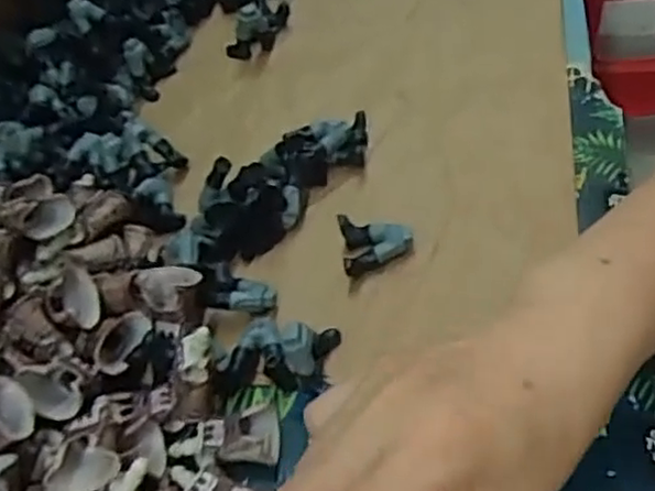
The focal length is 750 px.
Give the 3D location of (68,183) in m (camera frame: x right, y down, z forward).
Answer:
(-0.148, -0.036, 0.442)

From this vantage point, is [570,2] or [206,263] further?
[570,2]

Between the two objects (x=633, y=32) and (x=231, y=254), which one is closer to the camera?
(x=231, y=254)

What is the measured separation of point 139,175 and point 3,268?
0.349 ft

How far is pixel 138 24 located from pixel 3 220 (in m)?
0.220

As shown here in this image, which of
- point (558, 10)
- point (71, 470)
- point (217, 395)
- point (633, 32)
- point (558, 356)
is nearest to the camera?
point (558, 356)

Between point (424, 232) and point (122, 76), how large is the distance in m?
0.254

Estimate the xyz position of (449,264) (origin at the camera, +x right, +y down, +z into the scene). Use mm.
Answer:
(65, 10, 399)

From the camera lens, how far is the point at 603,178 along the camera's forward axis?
414 millimetres

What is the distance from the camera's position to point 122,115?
1.643ft

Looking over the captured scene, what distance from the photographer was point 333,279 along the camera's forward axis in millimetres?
402

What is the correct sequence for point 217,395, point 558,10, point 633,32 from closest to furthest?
point 217,395 → point 558,10 → point 633,32

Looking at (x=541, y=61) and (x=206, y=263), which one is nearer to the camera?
(x=206, y=263)

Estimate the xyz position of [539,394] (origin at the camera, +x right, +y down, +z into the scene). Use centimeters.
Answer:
(6.8, 4.8, 23.8)

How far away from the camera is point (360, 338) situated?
377mm

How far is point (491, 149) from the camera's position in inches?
17.43

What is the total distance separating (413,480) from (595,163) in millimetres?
269

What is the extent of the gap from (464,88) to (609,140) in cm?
10.1

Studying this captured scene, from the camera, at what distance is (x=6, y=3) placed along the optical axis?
0.654 metres

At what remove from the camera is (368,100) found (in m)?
0.493

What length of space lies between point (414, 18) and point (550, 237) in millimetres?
234

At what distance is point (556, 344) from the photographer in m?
0.250

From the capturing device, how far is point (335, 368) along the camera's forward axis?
0.369 metres
